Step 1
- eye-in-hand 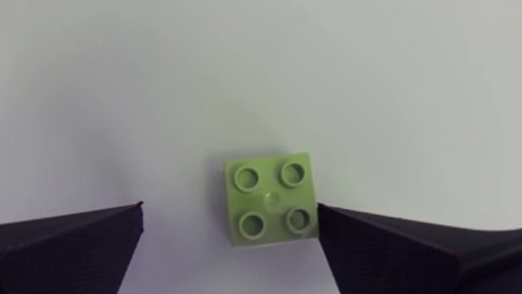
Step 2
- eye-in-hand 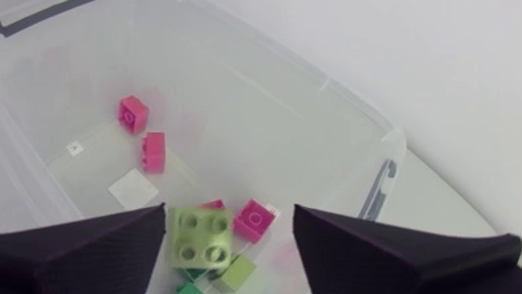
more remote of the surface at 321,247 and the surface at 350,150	The surface at 350,150.
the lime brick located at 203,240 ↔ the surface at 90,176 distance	0.151 m.
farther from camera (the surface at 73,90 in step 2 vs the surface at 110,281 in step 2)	The surface at 73,90 in step 2.
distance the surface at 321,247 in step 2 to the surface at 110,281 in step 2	0.064 m.
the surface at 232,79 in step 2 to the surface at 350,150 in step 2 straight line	0.111 m.
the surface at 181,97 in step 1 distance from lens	0.134 m.
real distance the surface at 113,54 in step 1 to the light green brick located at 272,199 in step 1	0.107 m.
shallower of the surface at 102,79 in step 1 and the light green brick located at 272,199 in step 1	The light green brick located at 272,199 in step 1.
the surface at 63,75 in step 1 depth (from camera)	0.132 m.
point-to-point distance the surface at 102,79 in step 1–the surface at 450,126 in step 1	0.184 m.
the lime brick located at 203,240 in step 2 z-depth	0.225 m.
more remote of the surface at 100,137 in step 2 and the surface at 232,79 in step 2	The surface at 100,137 in step 2.
